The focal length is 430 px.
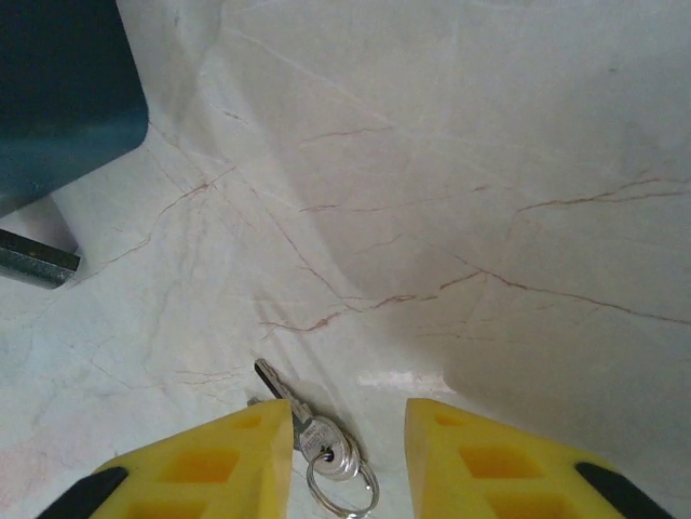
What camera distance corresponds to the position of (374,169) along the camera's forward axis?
97 mm

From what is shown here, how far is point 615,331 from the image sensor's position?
0.080 m

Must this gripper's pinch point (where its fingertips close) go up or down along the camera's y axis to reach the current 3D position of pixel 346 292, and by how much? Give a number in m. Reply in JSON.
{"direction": "up", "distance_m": 0.027}

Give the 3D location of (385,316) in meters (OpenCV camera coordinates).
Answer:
(0.011, 0.014, 0.105)

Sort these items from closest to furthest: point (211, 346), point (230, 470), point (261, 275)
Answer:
point (230, 470) < point (261, 275) < point (211, 346)

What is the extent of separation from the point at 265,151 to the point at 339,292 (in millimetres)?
42

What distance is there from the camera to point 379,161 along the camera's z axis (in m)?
0.096

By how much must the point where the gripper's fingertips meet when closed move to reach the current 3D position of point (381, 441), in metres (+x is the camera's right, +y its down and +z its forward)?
(0.010, 0.015, 0.023)

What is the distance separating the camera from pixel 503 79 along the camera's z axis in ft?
0.258

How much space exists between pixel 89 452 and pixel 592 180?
0.846 feet

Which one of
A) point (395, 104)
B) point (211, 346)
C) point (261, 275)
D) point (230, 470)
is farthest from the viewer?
point (211, 346)

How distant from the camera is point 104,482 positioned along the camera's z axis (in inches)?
2.37

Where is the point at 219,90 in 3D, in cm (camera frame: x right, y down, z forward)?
(-3.3, -4.6, 11.4)

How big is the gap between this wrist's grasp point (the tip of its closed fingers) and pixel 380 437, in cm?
2.8

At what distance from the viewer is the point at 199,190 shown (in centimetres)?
12.8

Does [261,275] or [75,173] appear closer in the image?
[261,275]

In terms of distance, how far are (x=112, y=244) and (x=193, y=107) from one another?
70mm

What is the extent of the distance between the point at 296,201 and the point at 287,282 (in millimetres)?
23

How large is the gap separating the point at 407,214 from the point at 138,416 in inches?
6.18

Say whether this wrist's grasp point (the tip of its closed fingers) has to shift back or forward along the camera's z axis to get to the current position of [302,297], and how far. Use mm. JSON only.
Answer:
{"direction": "forward", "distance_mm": 25}

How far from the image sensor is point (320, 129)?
10.1 cm

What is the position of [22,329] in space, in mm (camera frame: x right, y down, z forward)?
(-171, 37, 226)

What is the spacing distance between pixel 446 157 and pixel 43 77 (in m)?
0.101

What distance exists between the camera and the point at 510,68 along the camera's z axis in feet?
0.255

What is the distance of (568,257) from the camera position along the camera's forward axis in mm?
81

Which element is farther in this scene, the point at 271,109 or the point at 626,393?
the point at 271,109

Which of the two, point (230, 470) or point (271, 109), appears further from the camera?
point (271, 109)
